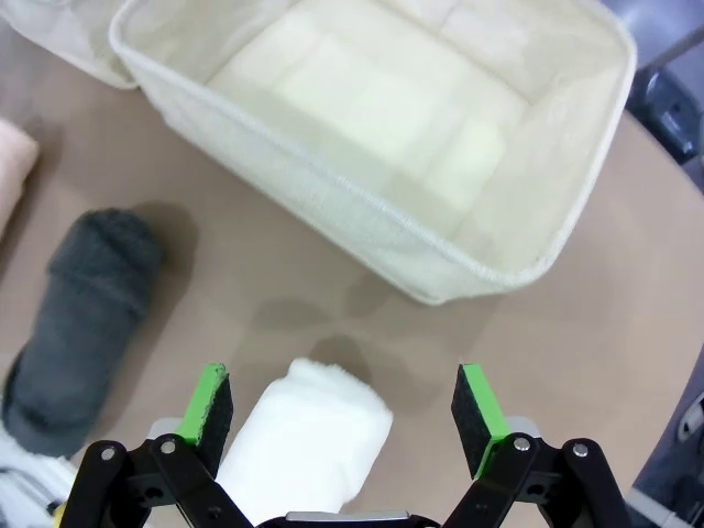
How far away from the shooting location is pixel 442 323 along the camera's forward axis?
29.6 cm

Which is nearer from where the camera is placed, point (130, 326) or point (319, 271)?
point (130, 326)

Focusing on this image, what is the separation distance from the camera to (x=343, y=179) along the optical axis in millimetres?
166

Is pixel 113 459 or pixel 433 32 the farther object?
pixel 433 32

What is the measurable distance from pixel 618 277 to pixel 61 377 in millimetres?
455

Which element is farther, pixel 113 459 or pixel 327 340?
pixel 327 340

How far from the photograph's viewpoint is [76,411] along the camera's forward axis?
22.0 cm

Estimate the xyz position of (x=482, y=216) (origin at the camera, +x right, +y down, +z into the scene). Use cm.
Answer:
(9.2, -4.0, 27.5)

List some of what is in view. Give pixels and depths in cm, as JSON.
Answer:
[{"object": "white towel", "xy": [308, 440], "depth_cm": 21.6}, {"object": "dark grey towel", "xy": [83, 319], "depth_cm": 21.3}]

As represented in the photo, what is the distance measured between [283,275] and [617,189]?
311mm

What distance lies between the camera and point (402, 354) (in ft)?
0.962

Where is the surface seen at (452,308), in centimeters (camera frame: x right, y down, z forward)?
(7.5, 2.8, 29.6)

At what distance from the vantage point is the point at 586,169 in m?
0.174

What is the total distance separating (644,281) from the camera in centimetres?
31.0

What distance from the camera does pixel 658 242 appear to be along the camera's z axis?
314mm

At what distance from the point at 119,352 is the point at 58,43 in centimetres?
25.7

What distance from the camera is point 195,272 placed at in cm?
28.6

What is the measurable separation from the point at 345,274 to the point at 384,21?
0.224 m
